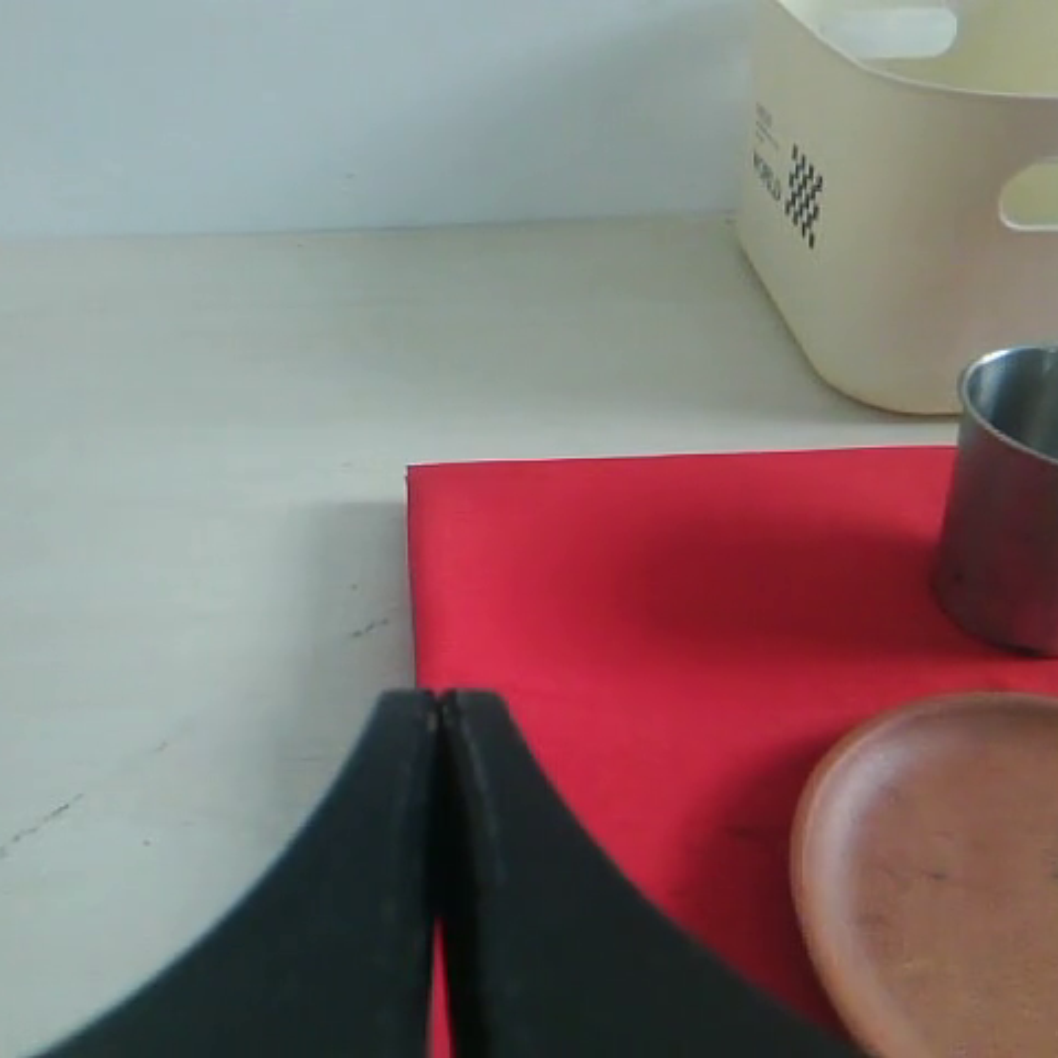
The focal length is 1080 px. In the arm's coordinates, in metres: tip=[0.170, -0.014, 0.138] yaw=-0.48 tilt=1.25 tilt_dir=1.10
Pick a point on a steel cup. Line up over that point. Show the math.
Steel cup: pixel (1043, 499)
Going straight down, the gripper lands: below the picture
Error right in the picture: about 0.171 m
Error up in the picture: about 0.168 m
Picture right, in the arm's axes = (cos(yaw), sin(yaw)) = (cos(-0.48), sin(-0.48)) = (0.887, -0.462)
Picture up, in the arm's axes = (-sin(yaw), cos(yaw)) = (0.462, 0.887)
Move = error right * picture right + error up * picture up = 0.171 * (0.887, -0.462) + 0.168 * (0.462, 0.887) = (0.229, 0.070) m
Target = tip + move = (0.170, -0.014) + (0.229, 0.070) = (0.399, 0.056) m
Distance to move = sqrt(0.229^2 + 0.070^2) = 0.239 m
Lined up before moving (within 0.02 m)? 0.239 >= 0.02, so no
